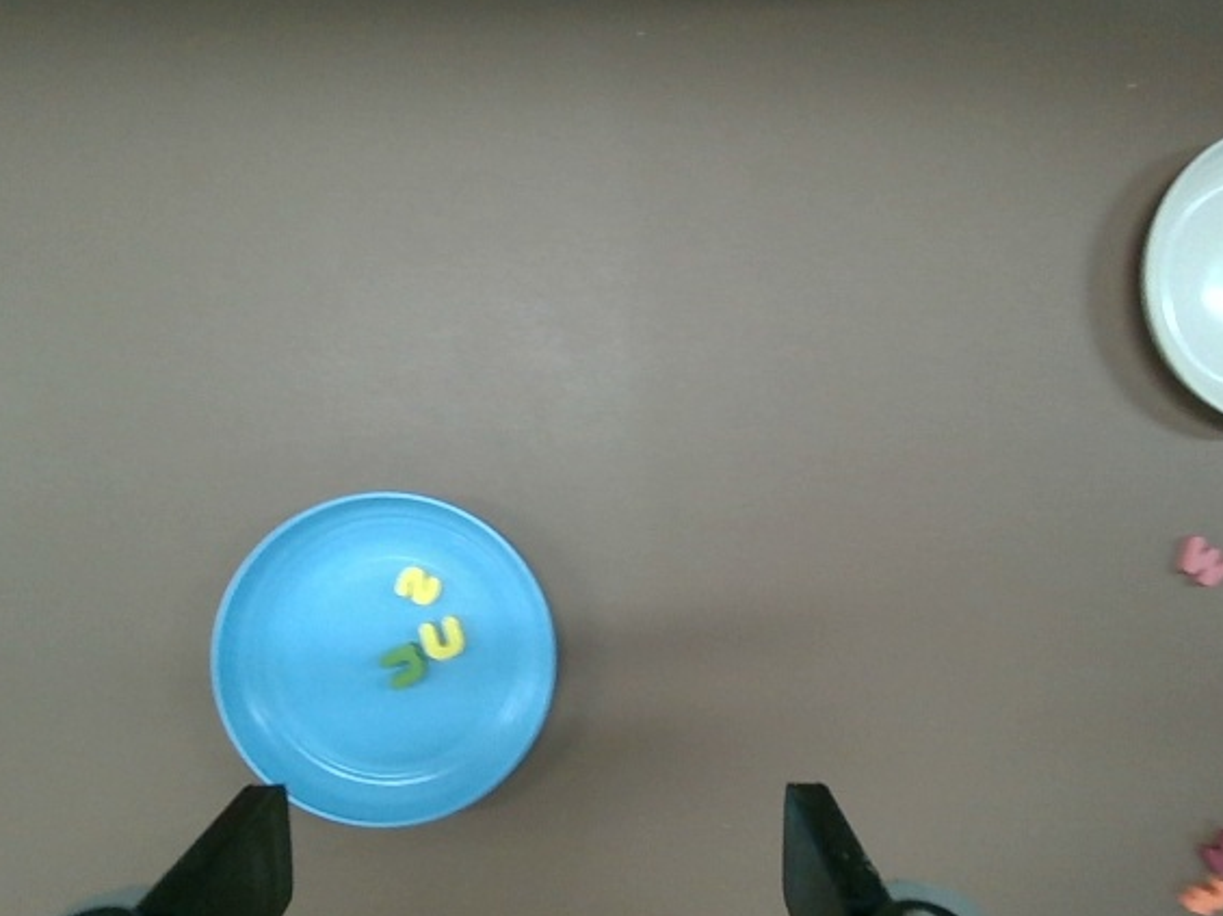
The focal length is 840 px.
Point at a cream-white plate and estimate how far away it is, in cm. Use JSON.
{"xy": [1215, 234], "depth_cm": 54.6}
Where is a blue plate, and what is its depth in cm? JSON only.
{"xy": [319, 620], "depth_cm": 50.7}
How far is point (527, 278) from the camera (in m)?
0.520
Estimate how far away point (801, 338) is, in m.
0.534
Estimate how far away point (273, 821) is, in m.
0.143
